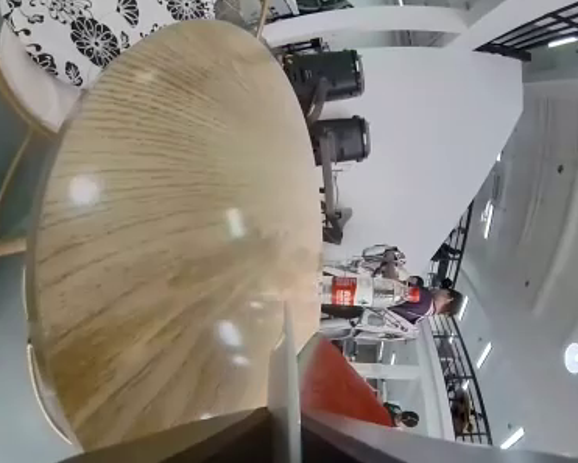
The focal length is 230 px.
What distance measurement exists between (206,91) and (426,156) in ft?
11.962

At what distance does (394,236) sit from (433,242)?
0.701 metres

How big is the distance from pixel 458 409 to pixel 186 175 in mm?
5550

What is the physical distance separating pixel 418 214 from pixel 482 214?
2901 mm

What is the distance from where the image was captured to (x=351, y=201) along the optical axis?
342.6cm

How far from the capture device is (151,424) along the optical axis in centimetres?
7.0

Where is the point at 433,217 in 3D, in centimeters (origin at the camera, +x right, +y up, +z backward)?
(219.8, 30.3, -337.2)

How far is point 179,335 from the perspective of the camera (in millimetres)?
101

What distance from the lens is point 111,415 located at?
5.5 cm

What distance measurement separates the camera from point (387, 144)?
309.9 centimetres

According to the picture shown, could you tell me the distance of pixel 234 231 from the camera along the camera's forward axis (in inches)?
6.54

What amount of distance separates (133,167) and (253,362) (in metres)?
0.170

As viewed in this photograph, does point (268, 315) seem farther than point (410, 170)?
No

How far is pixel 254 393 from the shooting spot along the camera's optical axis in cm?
17.3

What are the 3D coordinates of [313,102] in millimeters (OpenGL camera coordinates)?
(195, 1022, -1830)

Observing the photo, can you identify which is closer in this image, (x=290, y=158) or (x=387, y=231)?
(x=290, y=158)

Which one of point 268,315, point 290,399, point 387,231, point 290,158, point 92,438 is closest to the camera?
point 92,438

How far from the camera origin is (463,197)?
3199mm

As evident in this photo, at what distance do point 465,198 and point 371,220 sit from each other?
1.497m

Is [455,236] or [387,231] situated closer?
[387,231]

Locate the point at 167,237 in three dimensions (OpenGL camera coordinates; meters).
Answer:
(-0.056, -0.001, -0.102)

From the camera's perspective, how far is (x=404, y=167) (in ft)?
10.411

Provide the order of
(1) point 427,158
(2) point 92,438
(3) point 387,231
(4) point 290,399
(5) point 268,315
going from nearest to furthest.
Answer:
(2) point 92,438
(4) point 290,399
(5) point 268,315
(1) point 427,158
(3) point 387,231
